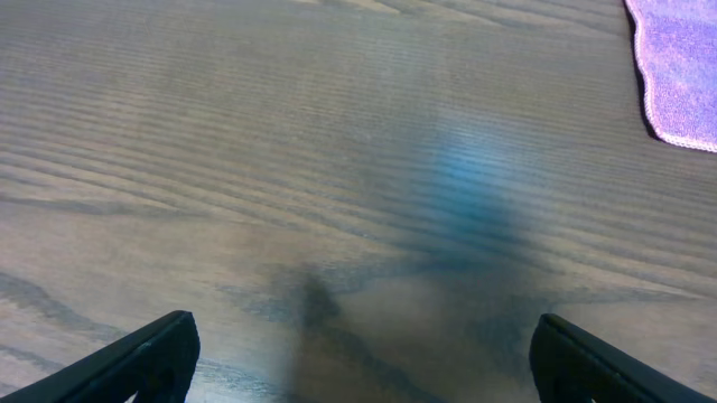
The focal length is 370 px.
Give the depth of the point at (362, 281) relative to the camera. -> About 18.0 centimetres.
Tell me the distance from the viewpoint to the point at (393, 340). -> Looks like 16.8 centimetres.
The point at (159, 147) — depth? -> The point at (159, 147) sits about 21.6 centimetres away.
